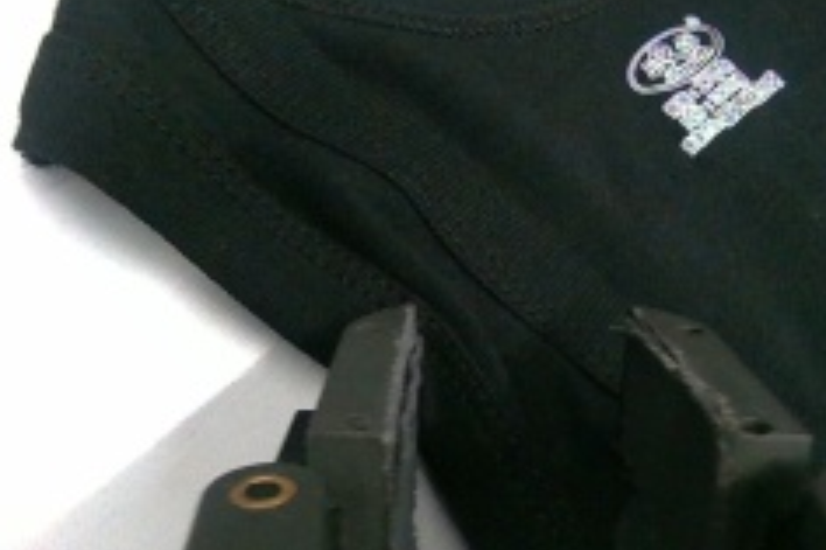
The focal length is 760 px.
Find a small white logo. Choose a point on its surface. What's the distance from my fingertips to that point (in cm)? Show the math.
Where the fingertips would meet: pixel (519, 373), depth ≈ 11.4 cm
Small white logo: pixel (680, 64), depth ≈ 14.6 cm
Forward = object depth − fingertip depth = 14.6 − 11.4 = 3.2 cm
Right of the fingertips ≈ 3.4 cm
Down from the fingertips ≈ -5.7 cm
Straight-line distance = √(forward² + right² + down²) = √(3.2² + 3.4² + (-5.7)²) = 7.4 cm
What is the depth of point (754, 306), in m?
0.123
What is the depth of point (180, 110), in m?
0.099
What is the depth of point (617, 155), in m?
0.137
